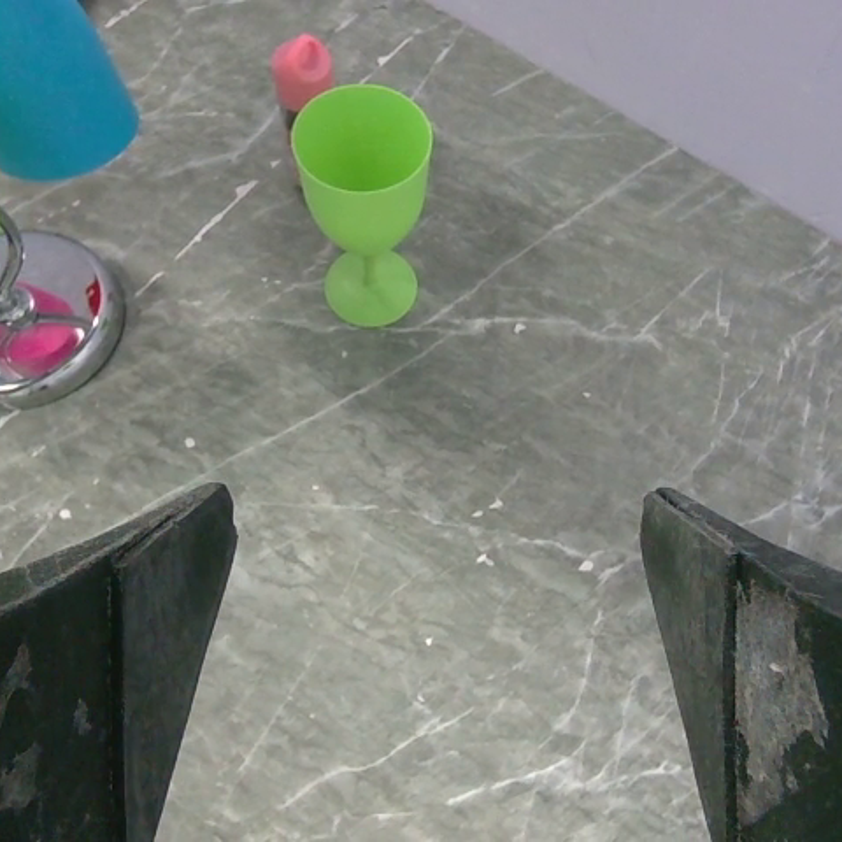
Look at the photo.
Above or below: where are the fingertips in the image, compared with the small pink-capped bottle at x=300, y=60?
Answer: The fingertips appear below the small pink-capped bottle at x=300, y=60 in the image.
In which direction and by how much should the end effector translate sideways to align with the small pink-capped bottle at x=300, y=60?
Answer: Just about 4.4 in to the left.
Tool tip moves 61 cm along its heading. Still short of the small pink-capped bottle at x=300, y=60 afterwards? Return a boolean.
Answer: false
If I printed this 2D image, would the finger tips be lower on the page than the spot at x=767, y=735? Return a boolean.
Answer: False.
